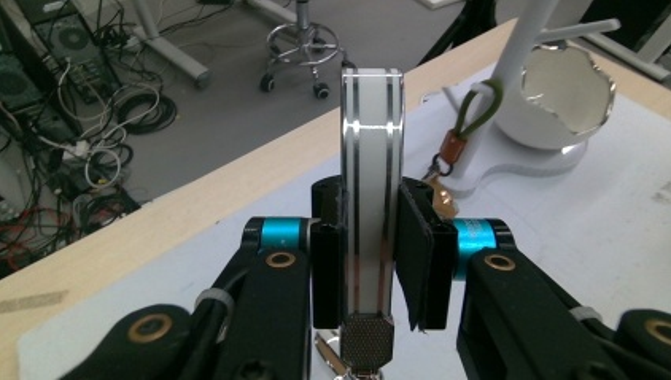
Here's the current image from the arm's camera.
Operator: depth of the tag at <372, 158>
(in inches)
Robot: 3.4 in
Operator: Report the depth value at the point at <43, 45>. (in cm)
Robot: 125.7 cm
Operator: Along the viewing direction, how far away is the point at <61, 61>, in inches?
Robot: 48.8 in
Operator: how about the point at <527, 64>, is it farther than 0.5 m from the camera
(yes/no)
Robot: no
